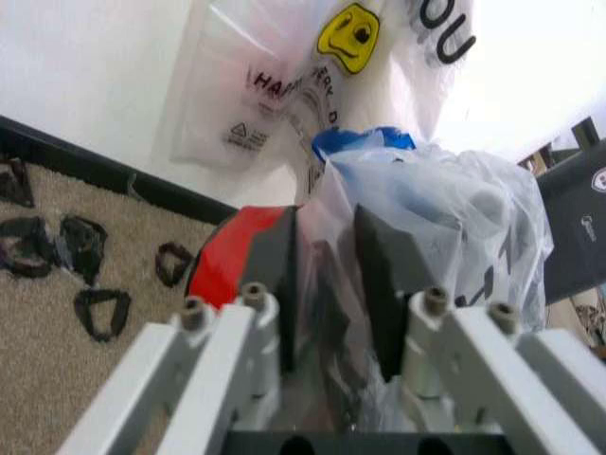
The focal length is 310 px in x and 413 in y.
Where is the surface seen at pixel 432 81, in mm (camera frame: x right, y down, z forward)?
(122, -104, 290)

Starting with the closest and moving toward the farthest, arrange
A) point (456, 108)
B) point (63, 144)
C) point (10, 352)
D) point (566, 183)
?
point (456, 108) < point (10, 352) < point (63, 144) < point (566, 183)

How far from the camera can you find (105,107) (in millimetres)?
377

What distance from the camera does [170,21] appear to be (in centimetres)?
32.0

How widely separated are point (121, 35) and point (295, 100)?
0.20m

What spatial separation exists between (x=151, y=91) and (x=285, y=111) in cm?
16.6

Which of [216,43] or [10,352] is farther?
[10,352]

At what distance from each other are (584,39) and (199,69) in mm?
514

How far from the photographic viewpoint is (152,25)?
0.32 metres

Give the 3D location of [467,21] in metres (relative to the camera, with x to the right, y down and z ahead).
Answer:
(0.143, -0.136, 0.269)

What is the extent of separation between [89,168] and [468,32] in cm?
48.2

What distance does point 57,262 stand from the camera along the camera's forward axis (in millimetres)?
392

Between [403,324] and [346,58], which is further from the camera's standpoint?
[346,58]

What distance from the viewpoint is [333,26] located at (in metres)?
0.31

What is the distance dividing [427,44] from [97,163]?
43.6cm

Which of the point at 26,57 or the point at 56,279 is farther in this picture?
the point at 56,279

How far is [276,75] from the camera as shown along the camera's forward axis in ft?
1.05

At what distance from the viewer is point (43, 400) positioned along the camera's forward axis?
13.56 inches

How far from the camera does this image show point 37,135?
38.6 centimetres

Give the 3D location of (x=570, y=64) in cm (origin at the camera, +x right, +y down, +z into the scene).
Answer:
(39.5, -18.1, 45.6)

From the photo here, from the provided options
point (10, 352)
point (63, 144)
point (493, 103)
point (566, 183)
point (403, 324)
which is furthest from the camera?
point (566, 183)

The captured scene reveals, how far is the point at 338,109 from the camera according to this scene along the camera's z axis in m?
0.37

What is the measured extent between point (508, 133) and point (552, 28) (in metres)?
0.16
